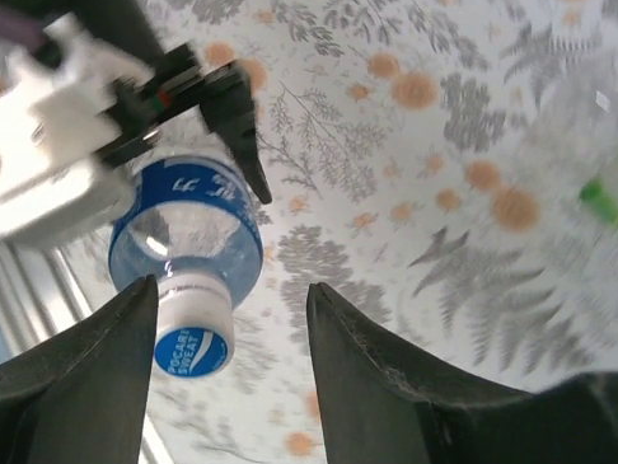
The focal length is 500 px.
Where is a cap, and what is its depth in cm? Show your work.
Position in the image: (195, 324)
Edge pixels: (192, 377), (200, 271)
Size in pixels = sqrt((200 - 192)^2 + (377 - 271)^2) = 106 px
Real size ≈ 3.8 cm
Distance = focal length * real size / size in pixels = 500 * 3.8 / 106 = 17.9 cm
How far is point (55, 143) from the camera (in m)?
0.144
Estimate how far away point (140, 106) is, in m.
0.154
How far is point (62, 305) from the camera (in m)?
0.486
